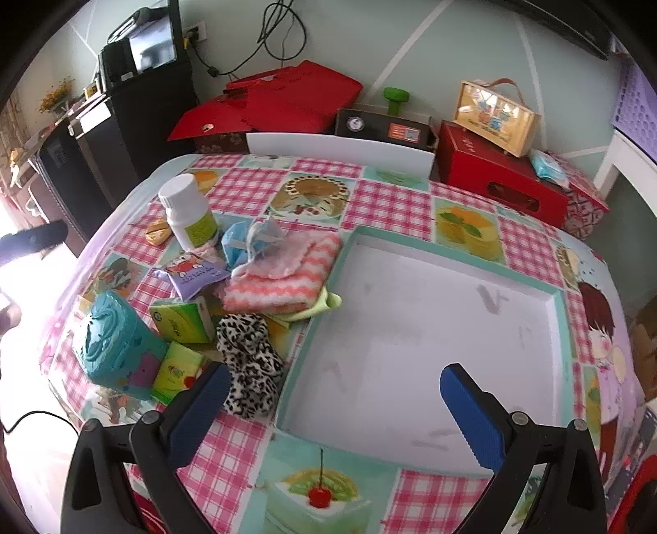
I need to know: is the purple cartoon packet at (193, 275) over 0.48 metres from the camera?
No
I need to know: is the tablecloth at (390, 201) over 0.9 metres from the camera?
No
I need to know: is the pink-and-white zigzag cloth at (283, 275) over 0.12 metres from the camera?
Yes
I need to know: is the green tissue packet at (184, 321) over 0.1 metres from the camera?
Yes
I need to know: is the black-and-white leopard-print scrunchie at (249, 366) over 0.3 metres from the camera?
No
